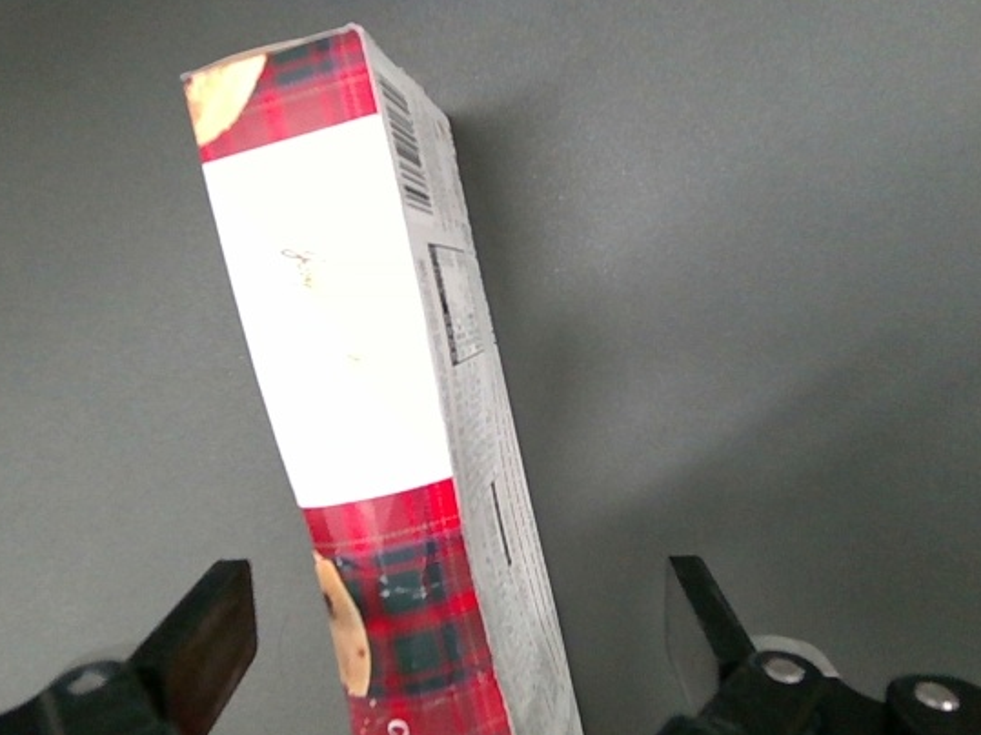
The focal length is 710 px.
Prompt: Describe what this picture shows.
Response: A long cardboard box with a red tartan pattern, a blank-looking white panel and a barcode on its side lies on a plain grey surface, with two dark gripper fingers at the bottom of the view.

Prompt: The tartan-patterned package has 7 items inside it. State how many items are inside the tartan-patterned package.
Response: 7 items

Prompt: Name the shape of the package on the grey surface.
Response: A long rectangular box

Prompt: What's the depth to the box at pixel (375, 433)? Report lengths in cm.
Response: 13.7

